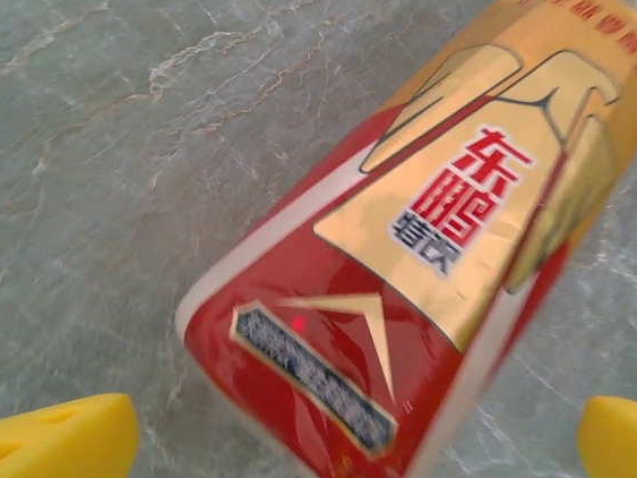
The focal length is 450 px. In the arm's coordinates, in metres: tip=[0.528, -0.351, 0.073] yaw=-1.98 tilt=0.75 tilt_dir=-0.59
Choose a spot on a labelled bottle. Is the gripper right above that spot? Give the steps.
Labelled bottle: pixel (370, 308)
Where the gripper would land: (356, 415)
Gap right in the picture ≈ 0.002 m
Gap up in the picture ≈ 0.021 m
Picture right, in the arm's axes = (cos(yaw), sin(yaw)) = (cos(-1.98), sin(-1.98)) = (-0.398, -0.917)
Picture up, in the arm's axes = (-sin(yaw), cos(yaw)) = (0.917, -0.398)
Move = gap right × picture right + gap up × picture up = 0.002 × (-0.398, -0.917) + 0.021 × (0.917, -0.398) = (0.018, -0.010) m
Goal = tip + move = (0.528, -0.351) + (0.018, -0.010) = (0.546, -0.361) m
Length of the move = √(0.018² + (-0.010)²) = 0.021 m
Lined up (within 0.02 m)? 0.021 ≥ 0.02, so no
